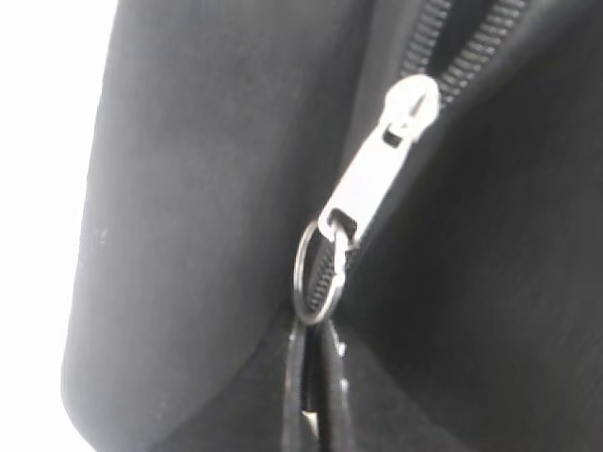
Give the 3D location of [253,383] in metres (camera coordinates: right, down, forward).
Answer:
(-0.009, 0.029, 0.079)

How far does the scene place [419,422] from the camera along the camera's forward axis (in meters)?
0.068

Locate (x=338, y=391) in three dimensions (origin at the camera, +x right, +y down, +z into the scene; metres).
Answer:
(0.006, 0.030, 0.077)

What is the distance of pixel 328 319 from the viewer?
4.02 inches

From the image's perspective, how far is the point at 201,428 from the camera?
0.216 ft

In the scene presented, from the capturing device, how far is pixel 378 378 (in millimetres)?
81

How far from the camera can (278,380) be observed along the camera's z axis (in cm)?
8.0

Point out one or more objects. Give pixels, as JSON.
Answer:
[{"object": "black zip track", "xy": [471, 48]}]

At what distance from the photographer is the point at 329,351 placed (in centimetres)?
9.0

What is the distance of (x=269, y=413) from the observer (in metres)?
0.070

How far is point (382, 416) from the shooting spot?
0.070 m
